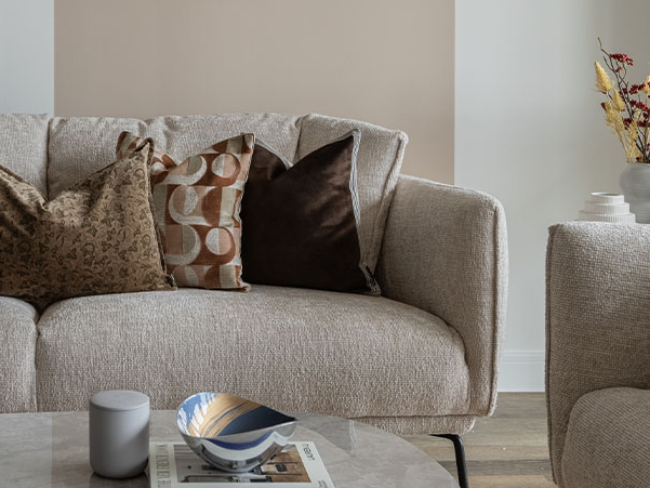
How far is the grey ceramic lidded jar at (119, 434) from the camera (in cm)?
143.4
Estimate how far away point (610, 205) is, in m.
2.723
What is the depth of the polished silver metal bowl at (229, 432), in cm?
141.5
